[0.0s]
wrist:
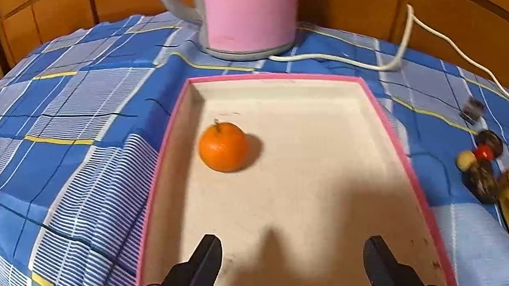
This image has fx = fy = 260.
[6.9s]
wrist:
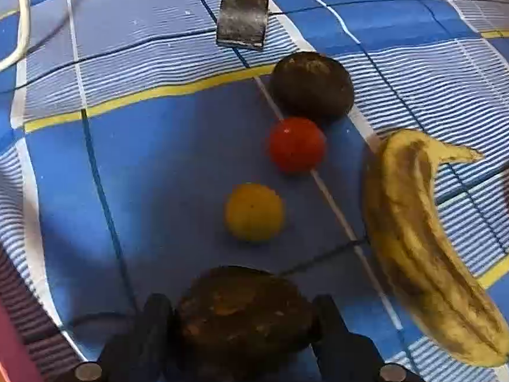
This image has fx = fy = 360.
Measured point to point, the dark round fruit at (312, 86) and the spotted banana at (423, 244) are 8.9 cm apart.
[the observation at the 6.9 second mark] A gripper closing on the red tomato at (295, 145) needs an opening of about 2.6 cm.
